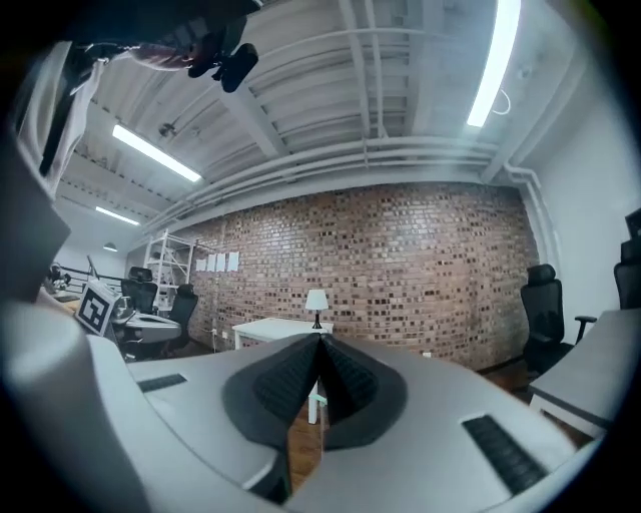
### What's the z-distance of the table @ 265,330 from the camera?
1172 mm, roughly.

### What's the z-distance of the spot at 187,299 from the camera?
1511 mm, roughly.

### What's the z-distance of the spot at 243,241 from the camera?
2036 mm, roughly.

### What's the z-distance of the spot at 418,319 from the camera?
1259 mm, roughly.

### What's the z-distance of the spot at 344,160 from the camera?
1463 mm, roughly.

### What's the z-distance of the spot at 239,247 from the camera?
2035 mm, roughly.

